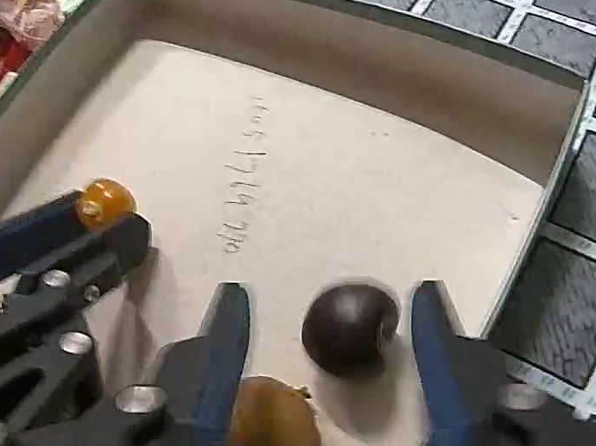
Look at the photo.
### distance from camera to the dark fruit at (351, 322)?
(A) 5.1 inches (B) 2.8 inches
(A) 5.1 inches

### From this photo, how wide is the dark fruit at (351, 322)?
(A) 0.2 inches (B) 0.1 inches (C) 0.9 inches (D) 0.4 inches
(C) 0.9 inches

